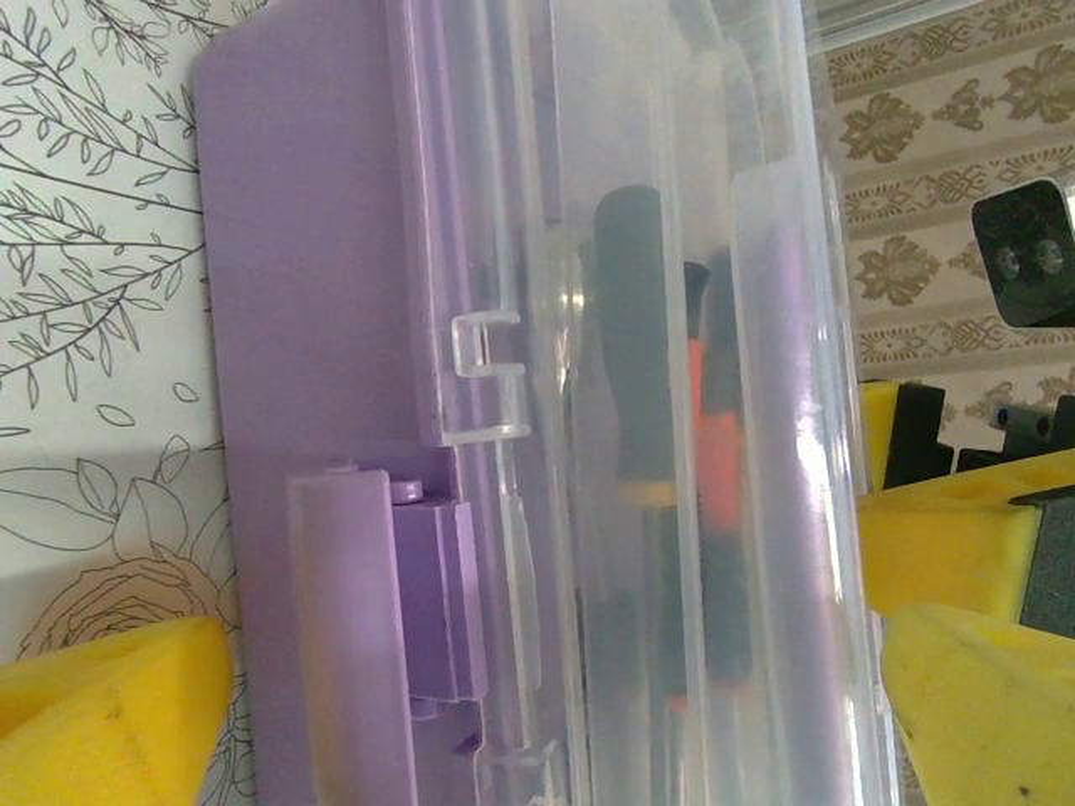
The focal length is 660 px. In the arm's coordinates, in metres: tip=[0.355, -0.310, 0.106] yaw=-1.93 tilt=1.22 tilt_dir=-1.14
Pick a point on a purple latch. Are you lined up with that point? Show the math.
Purple latch: pixel (405, 607)
Where the gripper would land if lowered vertically: (445, 640)
Offset right in the image ~ 0.000 m
Offset up in the image ~ 0.005 m
Image right, in the arm's axes = (cos(yaw), sin(yaw)) = (cos(-1.93), sin(-1.93)) = (-0.352, -0.936)
Image up, in the arm's axes = (-sin(yaw), cos(yaw)) = (0.936, -0.352)
Move = offset right * image right + offset up * image up = 0.000 * (-0.352, -0.936) + 0.005 * (0.936, -0.352) = (0.005, -0.002) m
Goal = tip + move = (0.355, -0.310) + (0.005, -0.002) = (0.360, -0.312) m
Distance to move = sqrt(0.005**2 + (-0.002)**2) = 0.005 m
Lined up (within 0.02 m)? 0.005 < 0.02, so yes
